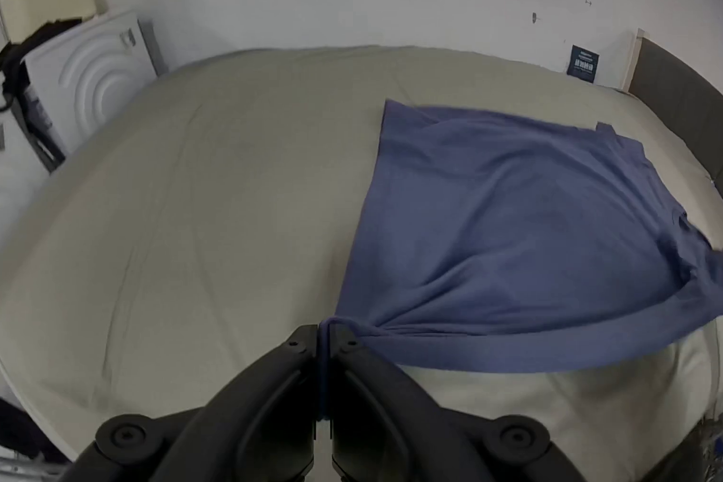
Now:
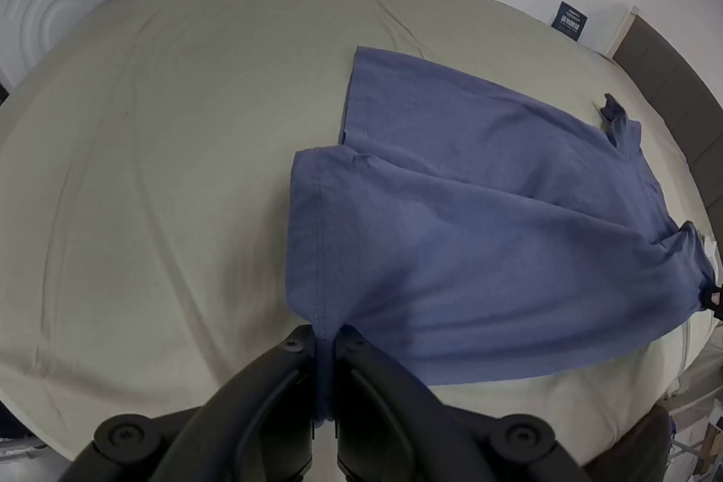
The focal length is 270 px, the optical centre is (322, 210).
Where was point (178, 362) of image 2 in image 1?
hidden
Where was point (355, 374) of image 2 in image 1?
on the gripper
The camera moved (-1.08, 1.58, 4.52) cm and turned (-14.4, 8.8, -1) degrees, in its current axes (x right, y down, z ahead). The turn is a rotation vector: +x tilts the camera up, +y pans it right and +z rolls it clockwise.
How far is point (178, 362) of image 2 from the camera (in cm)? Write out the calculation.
Same point in image 1: hidden, so can't triangulate
Depth by eye ~ 13.5 cm
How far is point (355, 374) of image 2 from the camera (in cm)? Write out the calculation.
Same point in image 1: it moves with the camera, so can't triangulate
Depth by eye ~ 7.1 cm
